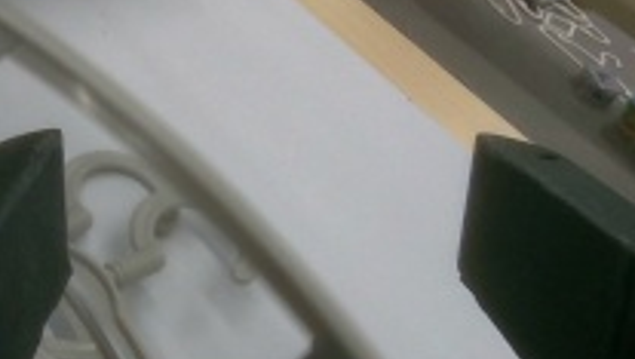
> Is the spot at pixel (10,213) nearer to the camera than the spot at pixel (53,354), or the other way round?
The spot at pixel (10,213)
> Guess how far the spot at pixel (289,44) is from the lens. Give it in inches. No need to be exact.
19 inches
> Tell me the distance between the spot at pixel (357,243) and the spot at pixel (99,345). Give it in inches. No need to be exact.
6 inches
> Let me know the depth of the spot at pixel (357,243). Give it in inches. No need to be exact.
15 inches
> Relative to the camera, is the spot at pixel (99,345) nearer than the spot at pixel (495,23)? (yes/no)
Yes
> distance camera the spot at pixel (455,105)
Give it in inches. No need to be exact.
21 inches
